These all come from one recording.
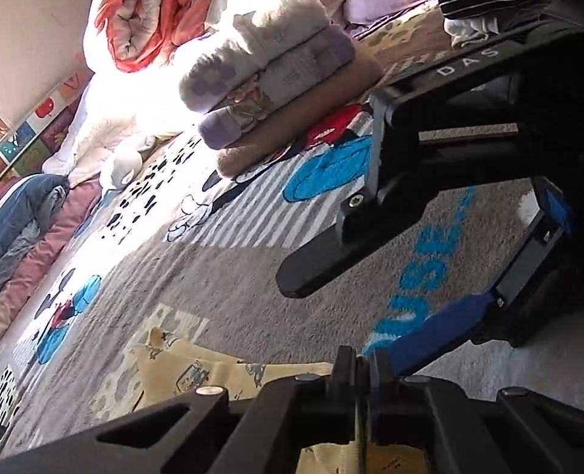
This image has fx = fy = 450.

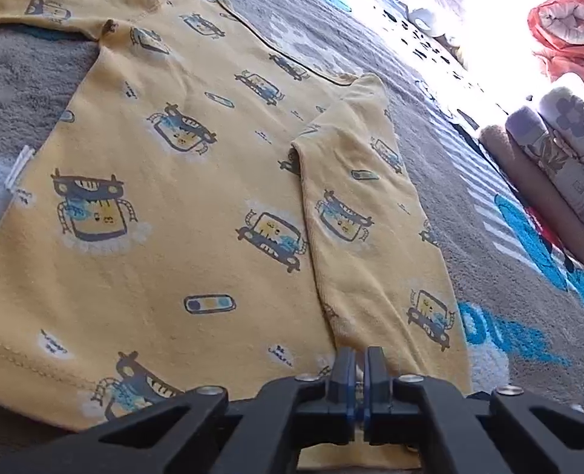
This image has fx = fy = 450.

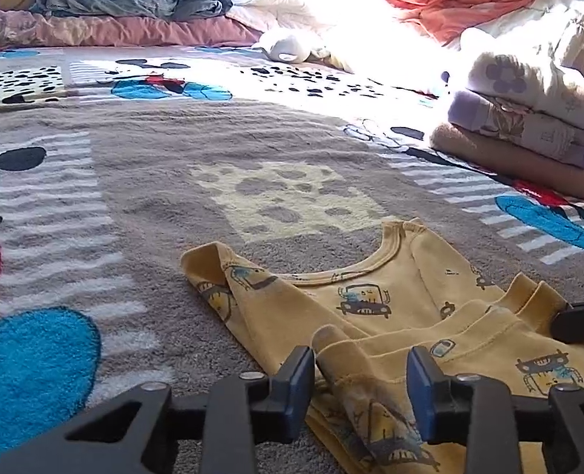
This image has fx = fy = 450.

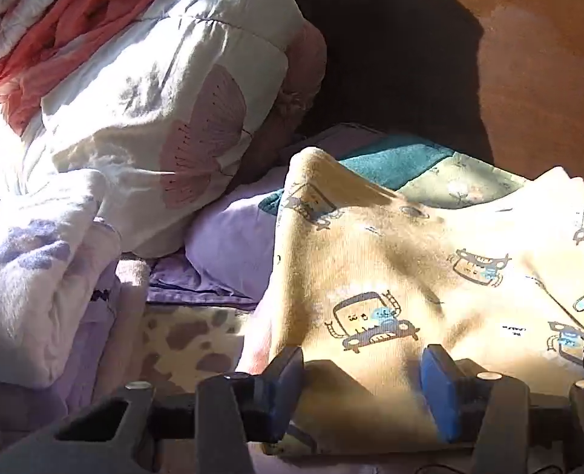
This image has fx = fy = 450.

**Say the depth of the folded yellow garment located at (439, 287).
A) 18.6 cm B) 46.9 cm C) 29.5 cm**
A)

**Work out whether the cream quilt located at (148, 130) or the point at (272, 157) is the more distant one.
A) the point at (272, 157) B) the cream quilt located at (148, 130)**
A)

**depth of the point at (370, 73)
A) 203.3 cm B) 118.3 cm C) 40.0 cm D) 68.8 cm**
D)

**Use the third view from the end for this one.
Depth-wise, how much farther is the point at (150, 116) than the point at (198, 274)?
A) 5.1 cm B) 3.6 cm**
B)

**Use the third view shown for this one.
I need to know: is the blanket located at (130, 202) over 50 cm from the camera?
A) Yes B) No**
B)

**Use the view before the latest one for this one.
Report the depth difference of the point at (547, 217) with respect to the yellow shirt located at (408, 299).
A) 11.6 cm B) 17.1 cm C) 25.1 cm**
B)

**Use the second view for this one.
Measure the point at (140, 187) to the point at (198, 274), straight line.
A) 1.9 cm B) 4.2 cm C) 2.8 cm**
B)

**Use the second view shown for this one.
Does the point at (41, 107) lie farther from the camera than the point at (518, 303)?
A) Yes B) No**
B)

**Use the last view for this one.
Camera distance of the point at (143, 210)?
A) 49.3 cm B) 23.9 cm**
A)

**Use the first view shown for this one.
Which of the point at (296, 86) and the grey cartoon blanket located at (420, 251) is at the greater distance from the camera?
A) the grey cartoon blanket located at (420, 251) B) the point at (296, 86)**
B)

